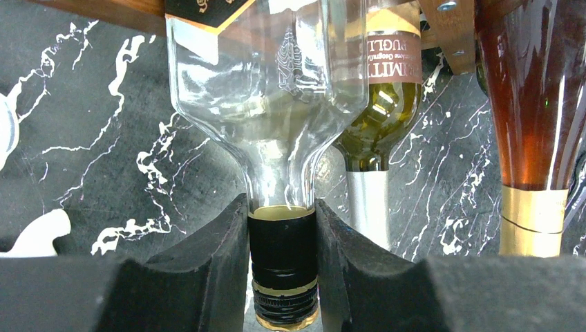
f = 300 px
Answer: to be horizontally centred in the photo, the bottle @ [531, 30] moves left.
The label lies, in relation to the bottle, on the left side of it in the image.
